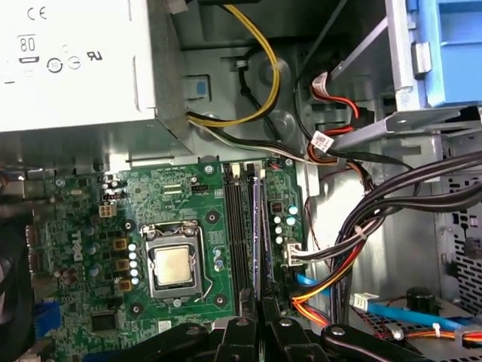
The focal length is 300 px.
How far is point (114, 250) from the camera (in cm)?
26.4
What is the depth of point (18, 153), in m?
0.180
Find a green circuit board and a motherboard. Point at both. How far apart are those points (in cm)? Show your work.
Green circuit board: at (91, 243), depth ≈ 26.4 cm
Motherboard: at (144, 252), depth ≈ 26.2 cm
Difference across the image ≈ 4.9 cm
Depth difference = 26.4 - 26.2 = 0.2 cm
Distance = sqrt(difference across the image^2 + depth difference^2) = sqrt(4.9^2 + 0.2^2) = 4.9 cm
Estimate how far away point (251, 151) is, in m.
0.277
